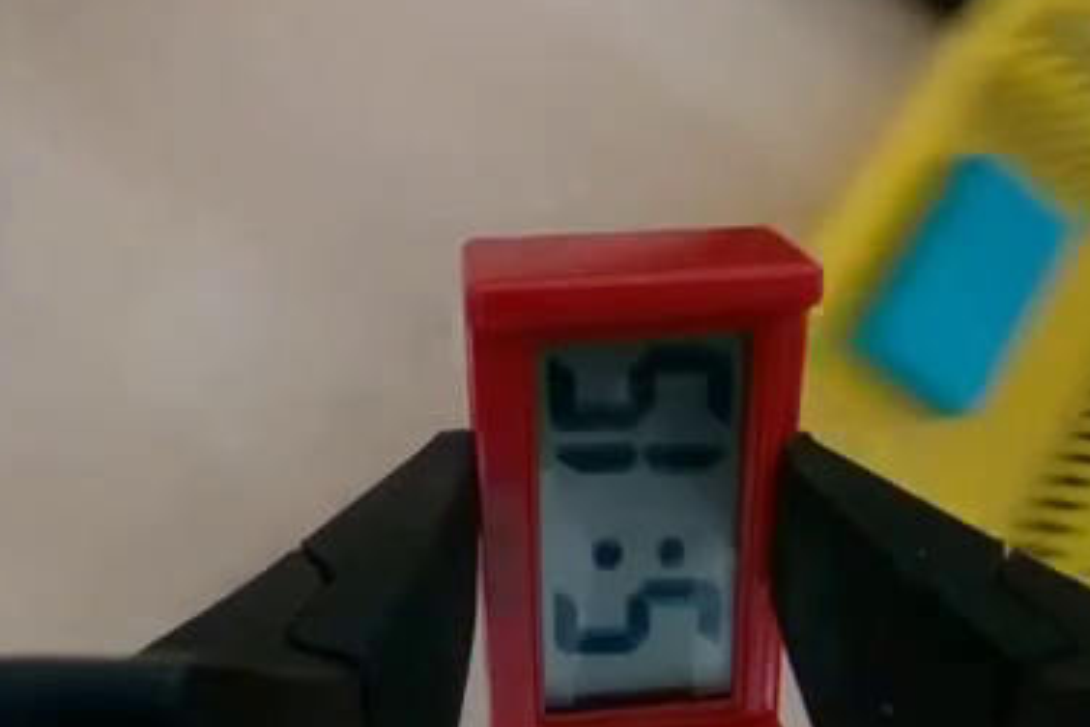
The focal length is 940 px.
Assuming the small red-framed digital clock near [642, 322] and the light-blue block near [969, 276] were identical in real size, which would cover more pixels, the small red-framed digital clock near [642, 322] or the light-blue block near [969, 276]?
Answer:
the small red-framed digital clock
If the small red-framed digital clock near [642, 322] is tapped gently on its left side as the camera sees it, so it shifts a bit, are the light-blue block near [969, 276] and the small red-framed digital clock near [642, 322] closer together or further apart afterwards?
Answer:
closer together
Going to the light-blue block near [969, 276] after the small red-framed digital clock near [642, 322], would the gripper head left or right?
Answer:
right
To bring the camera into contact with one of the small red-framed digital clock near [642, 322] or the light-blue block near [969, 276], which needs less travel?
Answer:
the small red-framed digital clock
